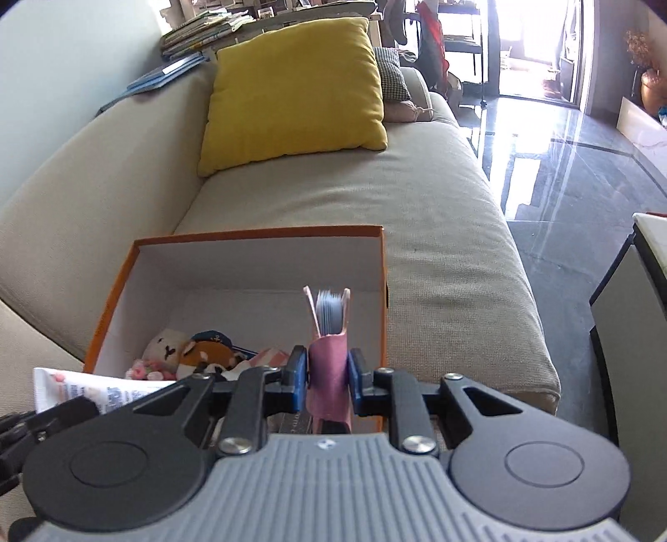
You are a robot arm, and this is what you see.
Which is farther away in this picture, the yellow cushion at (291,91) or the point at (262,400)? the yellow cushion at (291,91)
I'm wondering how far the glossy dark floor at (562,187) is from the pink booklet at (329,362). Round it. 160cm
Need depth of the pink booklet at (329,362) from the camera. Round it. 12cm
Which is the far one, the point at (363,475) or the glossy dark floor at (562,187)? the glossy dark floor at (562,187)
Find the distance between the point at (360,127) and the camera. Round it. 60cm
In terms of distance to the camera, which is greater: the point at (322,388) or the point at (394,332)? the point at (394,332)
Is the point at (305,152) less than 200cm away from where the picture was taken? yes
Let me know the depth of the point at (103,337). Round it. 30cm
